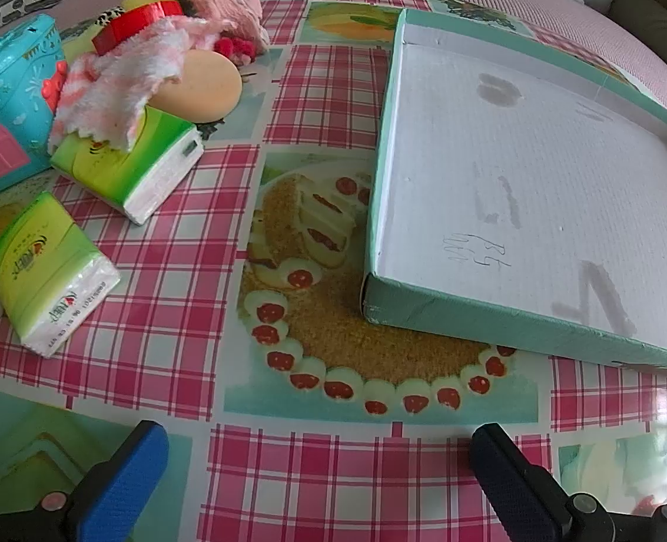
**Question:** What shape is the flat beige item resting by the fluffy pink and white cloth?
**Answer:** Rounded oval

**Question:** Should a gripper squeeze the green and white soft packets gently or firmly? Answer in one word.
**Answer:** Gently

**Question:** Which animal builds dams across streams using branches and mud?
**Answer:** The beaver

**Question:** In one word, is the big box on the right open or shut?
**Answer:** Open

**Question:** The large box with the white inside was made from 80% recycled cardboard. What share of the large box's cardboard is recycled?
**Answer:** 80%

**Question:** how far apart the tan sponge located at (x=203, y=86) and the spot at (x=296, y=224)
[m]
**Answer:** I get 0.091 m.

